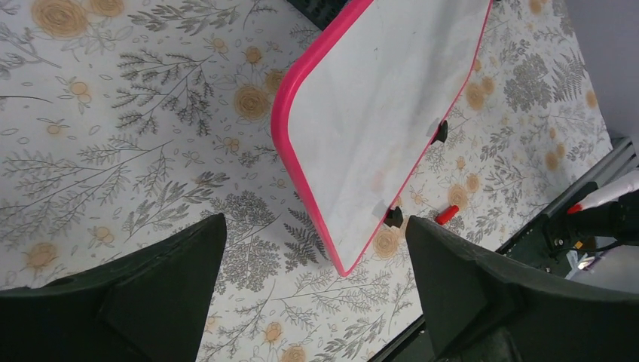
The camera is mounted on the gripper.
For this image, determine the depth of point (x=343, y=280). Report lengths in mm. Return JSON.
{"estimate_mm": 388}
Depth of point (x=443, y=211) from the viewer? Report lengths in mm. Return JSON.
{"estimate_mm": 468}
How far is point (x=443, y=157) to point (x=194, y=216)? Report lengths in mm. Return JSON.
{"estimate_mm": 351}
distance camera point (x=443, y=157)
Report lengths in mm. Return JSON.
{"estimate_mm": 477}
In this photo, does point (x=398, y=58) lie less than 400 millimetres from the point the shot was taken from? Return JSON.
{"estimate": true}
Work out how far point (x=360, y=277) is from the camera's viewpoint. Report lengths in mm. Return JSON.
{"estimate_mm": 399}
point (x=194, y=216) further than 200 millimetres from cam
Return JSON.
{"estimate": true}
